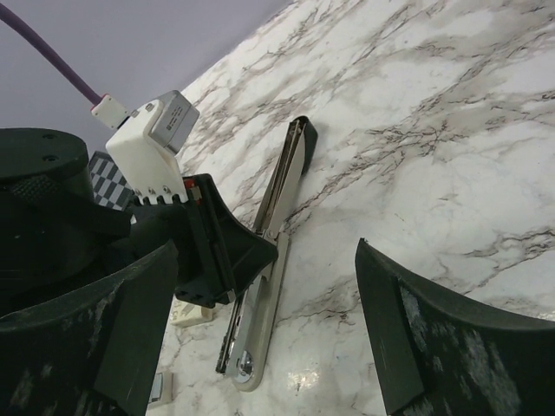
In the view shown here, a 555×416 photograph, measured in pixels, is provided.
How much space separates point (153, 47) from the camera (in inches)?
24.43

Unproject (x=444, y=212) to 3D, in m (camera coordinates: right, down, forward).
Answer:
(0.130, 0.002, 0.269)

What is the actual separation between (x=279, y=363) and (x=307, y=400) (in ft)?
0.14

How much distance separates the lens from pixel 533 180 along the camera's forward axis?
0.24 meters

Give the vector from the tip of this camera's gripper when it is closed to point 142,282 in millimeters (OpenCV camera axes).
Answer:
(-39, 5, -37)

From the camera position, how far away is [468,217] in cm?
25.5

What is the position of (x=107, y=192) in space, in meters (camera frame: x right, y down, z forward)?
(-0.334, -0.033, 0.658)

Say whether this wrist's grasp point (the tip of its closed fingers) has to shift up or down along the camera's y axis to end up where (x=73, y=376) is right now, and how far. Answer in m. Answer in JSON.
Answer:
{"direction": "down", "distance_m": 0.018}

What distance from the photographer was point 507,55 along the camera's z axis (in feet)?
0.94

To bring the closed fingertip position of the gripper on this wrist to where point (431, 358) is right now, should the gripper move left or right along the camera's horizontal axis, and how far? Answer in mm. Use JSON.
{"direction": "right", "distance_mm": 41}

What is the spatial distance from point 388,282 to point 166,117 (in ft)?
0.58

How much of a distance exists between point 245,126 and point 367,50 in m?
0.19

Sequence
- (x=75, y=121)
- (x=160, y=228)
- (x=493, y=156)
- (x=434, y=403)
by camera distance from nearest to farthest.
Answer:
(x=434, y=403), (x=160, y=228), (x=493, y=156), (x=75, y=121)

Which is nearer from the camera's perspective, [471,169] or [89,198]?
[89,198]

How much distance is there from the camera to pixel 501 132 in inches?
10.45

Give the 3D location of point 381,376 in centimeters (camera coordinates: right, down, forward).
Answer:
(3.5, 5.7, 11.6)

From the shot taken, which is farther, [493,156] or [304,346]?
[304,346]

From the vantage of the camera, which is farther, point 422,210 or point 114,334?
point 422,210

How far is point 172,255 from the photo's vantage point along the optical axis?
5.72 inches

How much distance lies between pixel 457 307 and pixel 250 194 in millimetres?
357

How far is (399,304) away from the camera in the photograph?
0.10 metres

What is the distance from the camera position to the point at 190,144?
0.57 m

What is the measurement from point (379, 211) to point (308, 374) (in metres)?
0.15

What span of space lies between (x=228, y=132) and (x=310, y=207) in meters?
0.22

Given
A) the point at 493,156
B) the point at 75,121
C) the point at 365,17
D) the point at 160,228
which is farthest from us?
the point at 75,121

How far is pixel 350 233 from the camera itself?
0.31m

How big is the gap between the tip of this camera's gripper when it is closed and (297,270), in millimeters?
192
